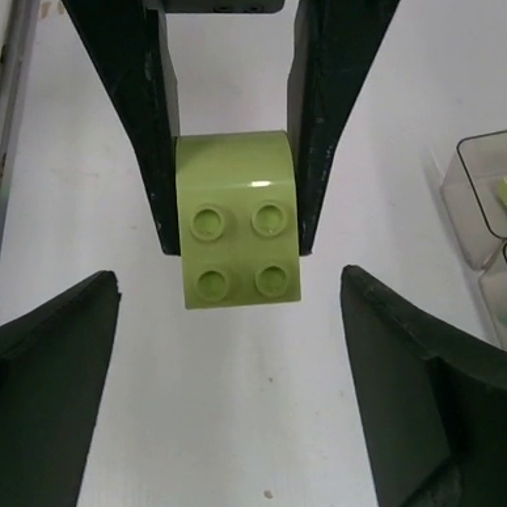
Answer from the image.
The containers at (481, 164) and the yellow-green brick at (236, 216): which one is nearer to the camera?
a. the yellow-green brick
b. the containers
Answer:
a
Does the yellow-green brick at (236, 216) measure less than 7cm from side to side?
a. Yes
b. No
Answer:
a
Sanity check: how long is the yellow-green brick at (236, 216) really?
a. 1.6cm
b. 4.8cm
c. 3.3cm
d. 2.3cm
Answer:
b
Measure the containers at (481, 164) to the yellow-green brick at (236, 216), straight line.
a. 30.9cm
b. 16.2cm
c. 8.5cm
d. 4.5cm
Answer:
a
